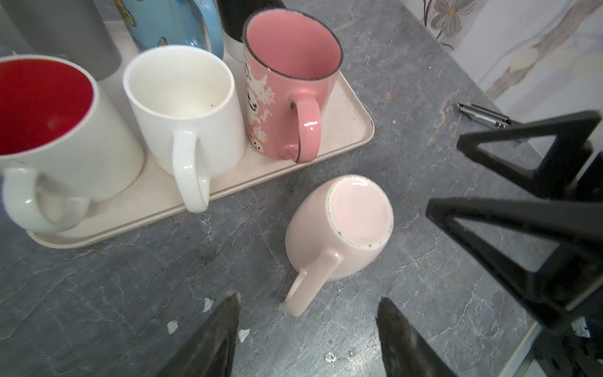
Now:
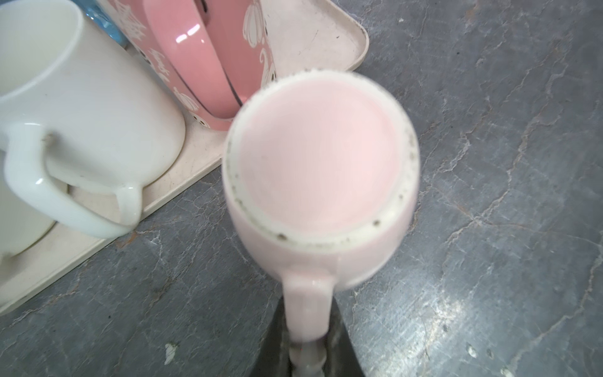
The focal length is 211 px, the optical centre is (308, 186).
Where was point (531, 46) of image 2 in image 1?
[461, 166]
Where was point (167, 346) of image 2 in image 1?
[206, 299]
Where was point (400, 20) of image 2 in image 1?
[394, 121]
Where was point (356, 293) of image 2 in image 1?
[339, 290]
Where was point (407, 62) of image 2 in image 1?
[393, 151]
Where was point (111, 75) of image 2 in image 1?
[235, 113]
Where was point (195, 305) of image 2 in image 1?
[231, 275]
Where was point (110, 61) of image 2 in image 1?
[236, 104]
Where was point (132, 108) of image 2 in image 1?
[234, 133]
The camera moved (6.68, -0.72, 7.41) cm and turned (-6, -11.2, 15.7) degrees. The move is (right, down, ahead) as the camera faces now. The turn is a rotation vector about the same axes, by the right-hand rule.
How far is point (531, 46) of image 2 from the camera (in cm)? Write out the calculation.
Match in image 1: (461, 166)
Lens distortion: small, but non-square pixels can throw off triangulation
Estimated depth ≈ 21.0 cm
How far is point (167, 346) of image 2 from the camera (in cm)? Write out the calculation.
Match in image 1: (206, 299)
Lens distortion: small, but non-square pixels can throw off triangulation
Estimated depth ≈ 13.9 cm
